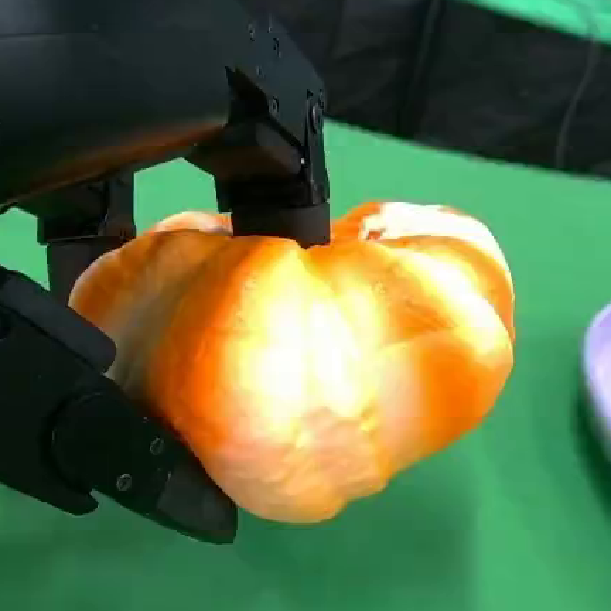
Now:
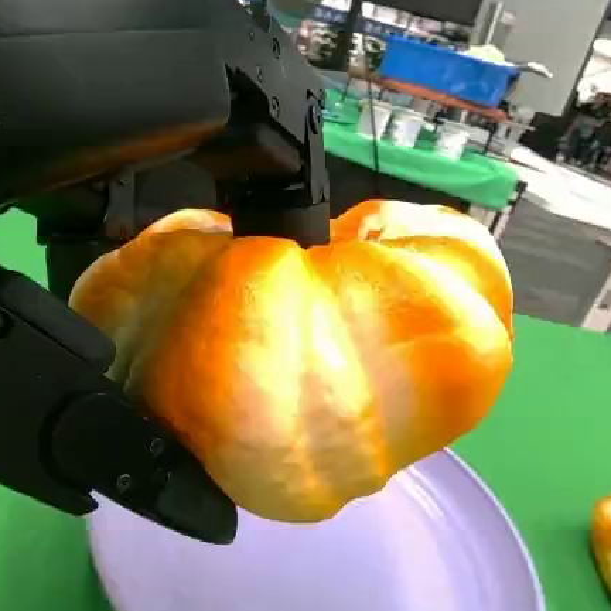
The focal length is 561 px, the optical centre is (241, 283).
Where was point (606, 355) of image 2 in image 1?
out of view
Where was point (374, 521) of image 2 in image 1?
out of view
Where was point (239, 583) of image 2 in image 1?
out of view
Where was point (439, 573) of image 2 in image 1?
out of view
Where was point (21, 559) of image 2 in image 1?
[518, 478]
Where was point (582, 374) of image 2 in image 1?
out of view
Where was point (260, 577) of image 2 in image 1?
out of view
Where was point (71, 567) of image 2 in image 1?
[577, 495]
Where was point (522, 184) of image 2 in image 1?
out of view
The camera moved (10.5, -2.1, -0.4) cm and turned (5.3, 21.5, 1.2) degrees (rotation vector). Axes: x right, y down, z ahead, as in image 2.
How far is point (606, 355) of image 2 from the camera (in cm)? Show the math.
Match in image 1: out of view, so can't triangulate
Estimated depth ≈ 54.1 cm
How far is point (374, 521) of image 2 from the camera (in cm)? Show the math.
Match in image 1: out of view, so can't triangulate
Estimated depth ≈ 26.7 cm
